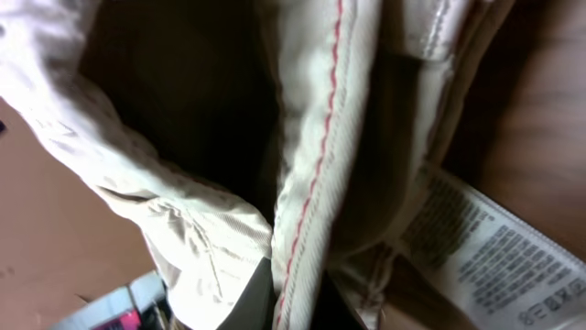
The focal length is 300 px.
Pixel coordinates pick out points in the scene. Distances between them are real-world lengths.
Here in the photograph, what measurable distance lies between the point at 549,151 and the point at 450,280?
48 millimetres

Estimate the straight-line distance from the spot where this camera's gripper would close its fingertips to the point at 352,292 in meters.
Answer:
0.04

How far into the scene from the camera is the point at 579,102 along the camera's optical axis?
60mm

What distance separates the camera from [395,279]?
11.0 centimetres

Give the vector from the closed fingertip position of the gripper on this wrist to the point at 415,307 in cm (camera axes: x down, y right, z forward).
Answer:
(1.7, 4.6, 1.2)

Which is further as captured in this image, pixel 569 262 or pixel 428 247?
pixel 428 247

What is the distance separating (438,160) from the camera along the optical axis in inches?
3.32

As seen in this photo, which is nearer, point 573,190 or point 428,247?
point 573,190

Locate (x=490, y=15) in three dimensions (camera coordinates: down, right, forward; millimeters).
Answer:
(-34, 45, 67)

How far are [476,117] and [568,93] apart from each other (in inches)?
0.71

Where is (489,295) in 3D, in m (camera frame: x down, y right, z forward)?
(0.038, 0.057, 0.085)

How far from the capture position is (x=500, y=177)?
75mm

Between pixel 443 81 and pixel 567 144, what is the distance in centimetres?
2.9

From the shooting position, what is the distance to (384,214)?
9.2 centimetres

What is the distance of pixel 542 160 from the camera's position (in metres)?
0.07

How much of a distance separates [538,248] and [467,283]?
0.077 ft

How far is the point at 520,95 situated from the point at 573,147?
15 mm

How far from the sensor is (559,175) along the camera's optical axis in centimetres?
6.6

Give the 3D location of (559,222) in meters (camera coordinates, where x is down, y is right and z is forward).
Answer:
(0.014, 0.062, 0.068)

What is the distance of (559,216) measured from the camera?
68 mm

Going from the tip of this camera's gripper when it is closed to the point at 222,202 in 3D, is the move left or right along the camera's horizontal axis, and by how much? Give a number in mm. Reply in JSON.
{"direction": "left", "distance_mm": 23}

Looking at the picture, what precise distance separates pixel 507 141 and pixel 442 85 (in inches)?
0.83

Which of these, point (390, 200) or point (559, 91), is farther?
point (390, 200)

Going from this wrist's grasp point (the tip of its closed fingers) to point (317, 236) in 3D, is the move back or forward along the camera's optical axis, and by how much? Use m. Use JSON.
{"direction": "back", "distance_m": 0.028}

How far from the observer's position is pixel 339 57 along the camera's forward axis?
6.5 cm
